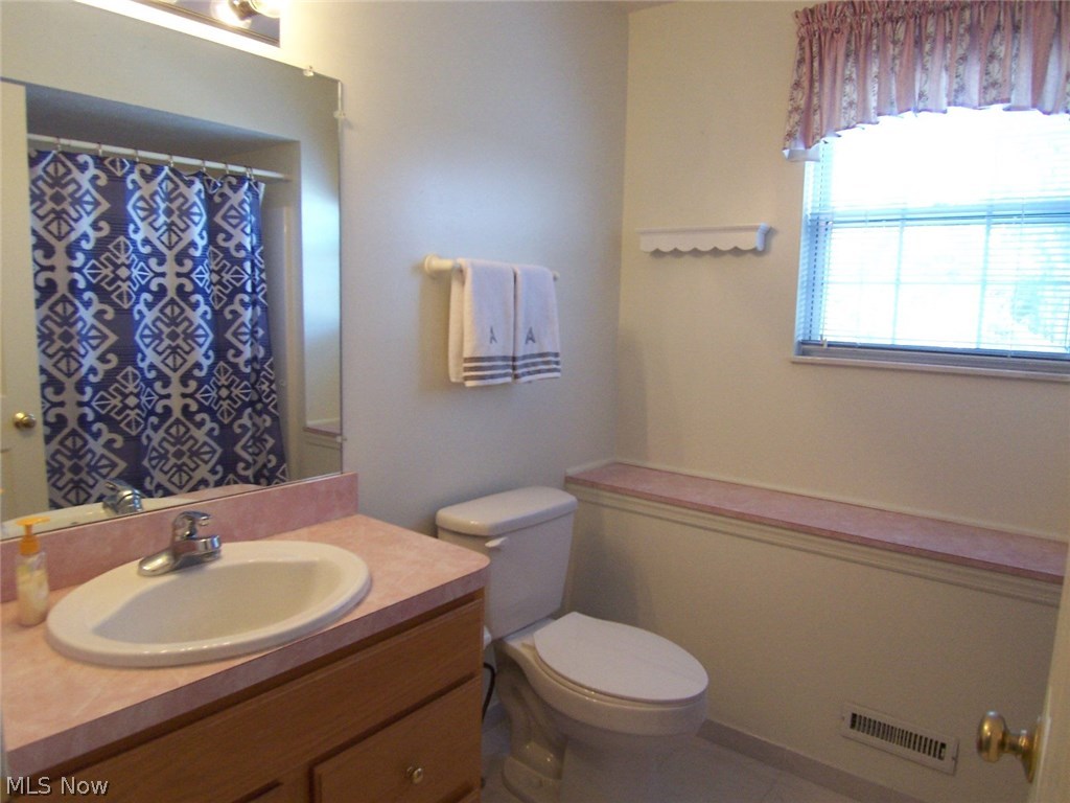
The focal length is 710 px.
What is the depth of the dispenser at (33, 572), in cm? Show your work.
Edge pixels: (29, 519), (34, 626)
Actual size: about 17.2 cm
Size in the image = sqrt((34 - 29)^2 + (626 - 519)^2) = 107 px
Distance = focal length * actual size / size in the image = 710 * 17.2 / 107 = 114.1 cm
